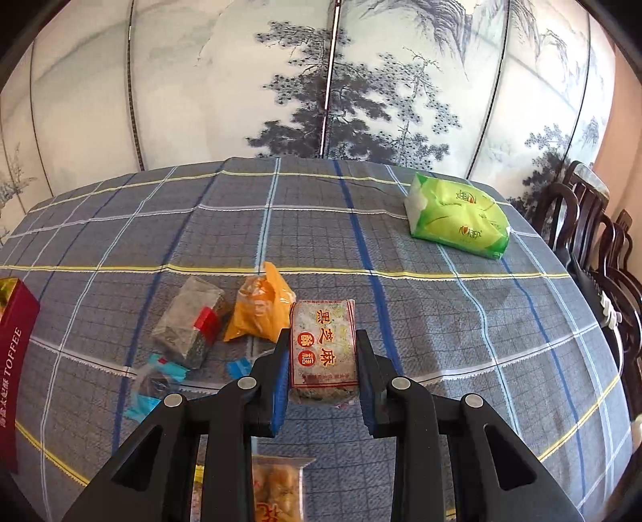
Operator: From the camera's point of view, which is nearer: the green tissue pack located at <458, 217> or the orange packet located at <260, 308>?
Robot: The orange packet
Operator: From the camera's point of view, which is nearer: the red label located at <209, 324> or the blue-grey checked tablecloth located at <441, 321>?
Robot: The red label
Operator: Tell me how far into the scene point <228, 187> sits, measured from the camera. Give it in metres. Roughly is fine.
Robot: 0.33 metres
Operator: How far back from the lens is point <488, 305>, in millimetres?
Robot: 218 millimetres
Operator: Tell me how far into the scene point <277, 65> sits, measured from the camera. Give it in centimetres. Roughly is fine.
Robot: 39 centimetres
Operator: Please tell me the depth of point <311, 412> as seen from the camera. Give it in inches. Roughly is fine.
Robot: 6 inches
